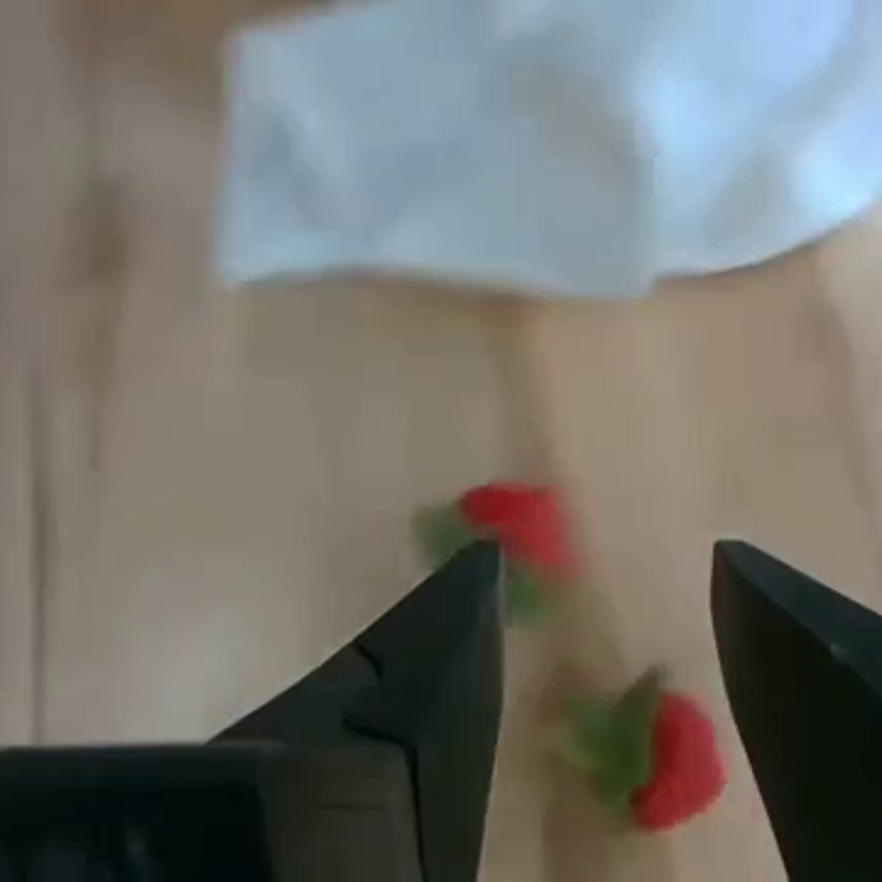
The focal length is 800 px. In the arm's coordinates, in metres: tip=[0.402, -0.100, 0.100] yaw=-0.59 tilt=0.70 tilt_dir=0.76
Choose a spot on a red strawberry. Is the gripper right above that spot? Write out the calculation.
Red strawberry: at (684, 785)
Where the gripper would land: (520, 637)
Error right in the image ~ 0.035 m
Error up in the image ~ -0.034 m
Image right, in the arm's axes = (cos(yaw), sin(yaw)) = (cos(-0.59), sin(-0.59)) = (0.831, -0.556)
Image up, in the arm's axes = (-sin(yaw), cos(yaw)) = (0.556, 0.831)
Move = error right * image right + error up * image up = 0.035 * (0.831, -0.556) + (-0.034) * (0.556, 0.831) = (0.010, -0.048) m
Goal = tip + move = (0.402, -0.100) + (0.010, -0.048) = (0.412, -0.148) m
Length of the move = sqrt(0.010**2 + (-0.048)**2) = 0.049 m
Lined up (within 0.02 m)? 0.049 >= 0.02, so no
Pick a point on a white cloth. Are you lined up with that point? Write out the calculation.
White cloth: at (525, 145)
Where the gripper would land: (520, 637)
Error right in the image ~ -0.006 m
Error up in the image ~ 0.121 m
Image right, in the arm's axes = (cos(yaw), sin(yaw)) = (cos(-0.59), sin(-0.59)) = (0.831, -0.556)
Image up, in the arm's axes = (-sin(yaw), cos(yaw)) = (0.556, 0.831)
Move = error right * image right + error up * image up = -0.006 * (0.831, -0.556) + 0.121 * (0.556, 0.831) = (0.062, 0.104) m
Goal = tip + move = (0.402, -0.100) + (0.062, 0.104) = (0.464, 0.004) m
Length of the move = sqrt(0.062**2 + 0.104**2) = 0.121 m
Lined up (within 0.02 m)? 0.121 >= 0.02, so no
